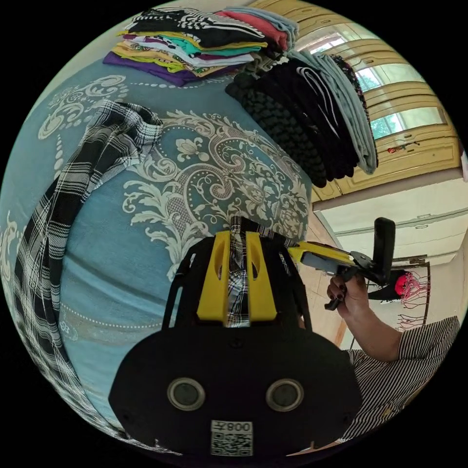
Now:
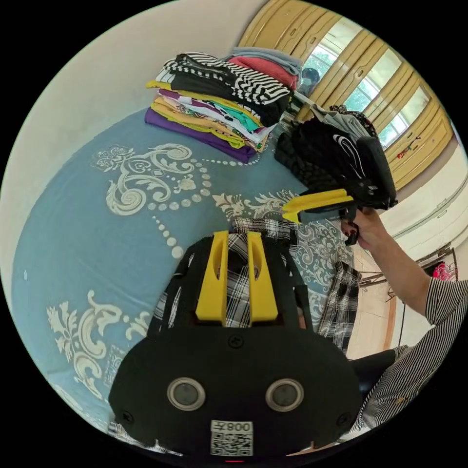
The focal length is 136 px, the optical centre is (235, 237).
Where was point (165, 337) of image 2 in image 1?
on the gripper
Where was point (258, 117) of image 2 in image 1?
moved
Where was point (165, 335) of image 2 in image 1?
on the gripper
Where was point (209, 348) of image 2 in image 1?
on the gripper
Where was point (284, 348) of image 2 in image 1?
on the gripper
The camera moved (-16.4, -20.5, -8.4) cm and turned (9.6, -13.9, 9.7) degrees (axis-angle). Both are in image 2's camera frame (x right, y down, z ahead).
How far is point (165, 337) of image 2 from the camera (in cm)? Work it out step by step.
Match in image 1: it moves with the camera, so can't triangulate
Depth ≈ 4.6 cm
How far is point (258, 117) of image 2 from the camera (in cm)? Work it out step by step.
Match in image 1: it moved, so can't triangulate
Depth ≈ 28.8 cm
